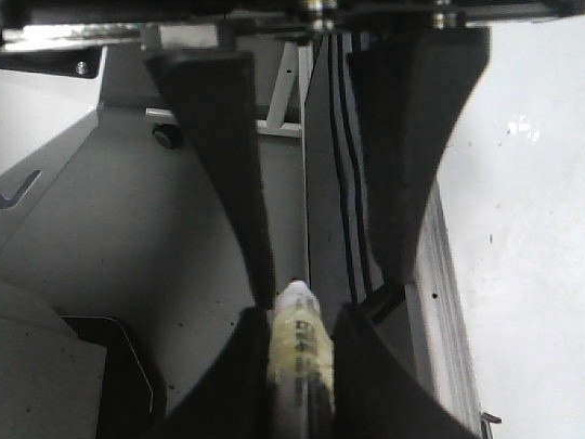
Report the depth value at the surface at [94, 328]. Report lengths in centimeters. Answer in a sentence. From where the picture was taken, the surface at [94, 328] is about 100.5 centimetres away.
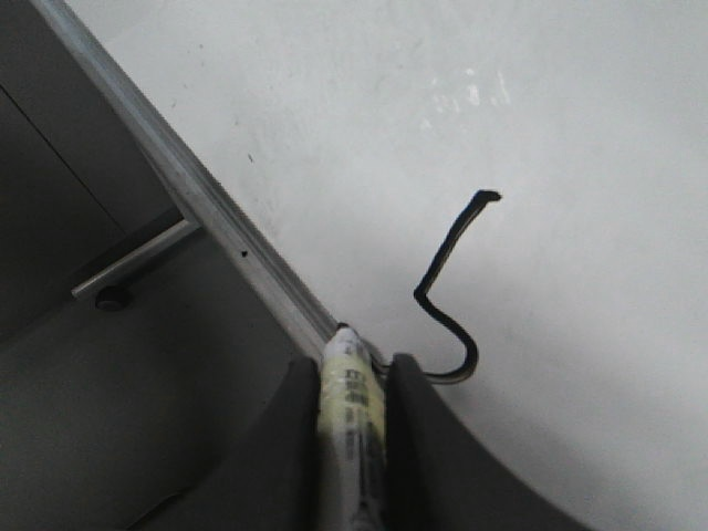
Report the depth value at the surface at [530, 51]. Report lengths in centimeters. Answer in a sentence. From where the picture was taken, the surface at [530, 51] is about 15.2 centimetres away.
